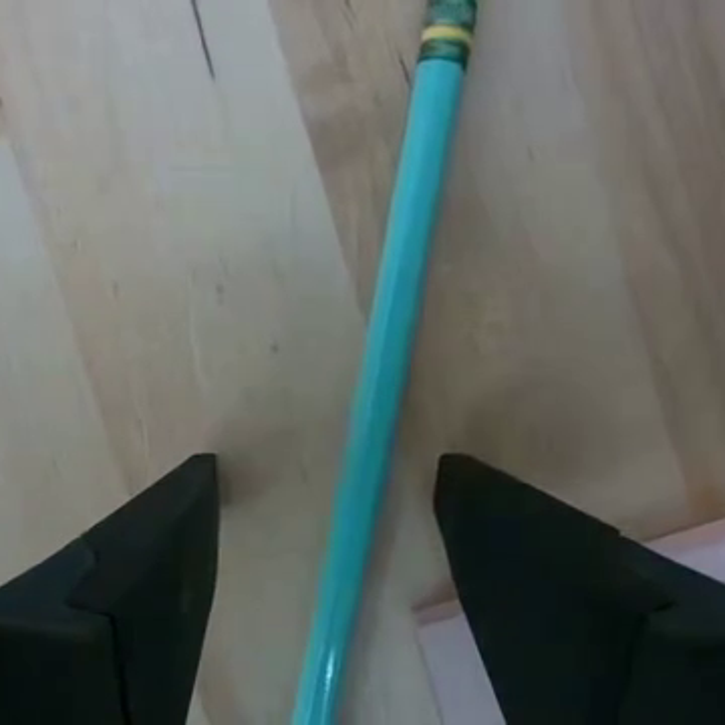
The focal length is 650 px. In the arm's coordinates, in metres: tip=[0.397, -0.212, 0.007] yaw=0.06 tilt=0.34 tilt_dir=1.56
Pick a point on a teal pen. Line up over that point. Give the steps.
Teal pen: at (377, 421)
Going straight down, the gripper lands at: (332, 479)
Offset right in the image ~ 0.006 m
Offset up in the image ~ 0.011 m
Image right, in the arm's axes = (cos(yaw), sin(yaw)) = (cos(0.06), sin(0.06)) = (0.998, 0.060)
Image up, in the arm's axes = (-sin(yaw), cos(yaw)) = (-0.060, 0.998)
Move = offset right * image right + offset up * image up = 0.006 * (0.998, 0.060) + 0.011 * (-0.060, 0.998) = (0.005, 0.011) m
Target = tip + move = (0.397, -0.212) + (0.005, 0.011) = (0.402, -0.201) m
Distance to move = sqrt(0.005**2 + 0.011**2) = 0.012 m
Already lined up (within 0.02 m)? 0.012 < 0.02, so yes
